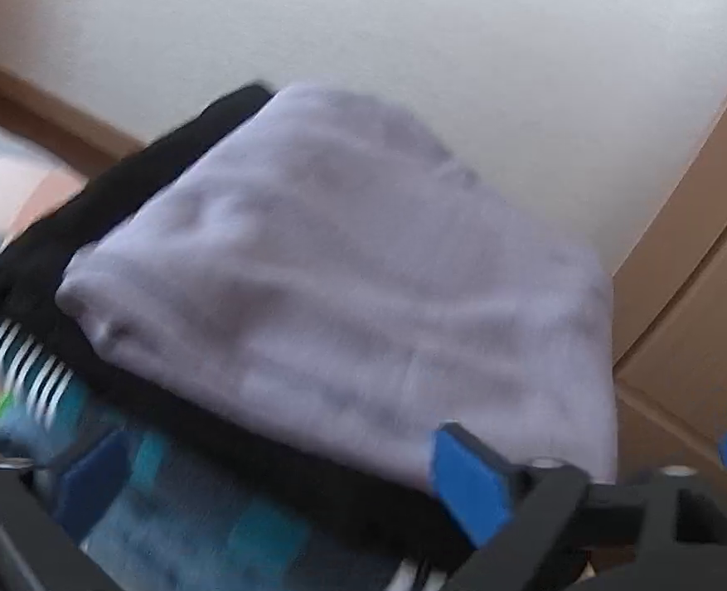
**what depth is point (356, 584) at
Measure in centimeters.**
24.8cm.

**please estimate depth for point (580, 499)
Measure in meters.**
I'd say 0.091m.

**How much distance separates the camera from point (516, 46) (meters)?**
1.025m or so.

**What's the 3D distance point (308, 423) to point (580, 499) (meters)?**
About 0.122m.

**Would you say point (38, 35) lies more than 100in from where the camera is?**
nope

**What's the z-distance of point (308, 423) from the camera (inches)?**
Close to 7.9in.

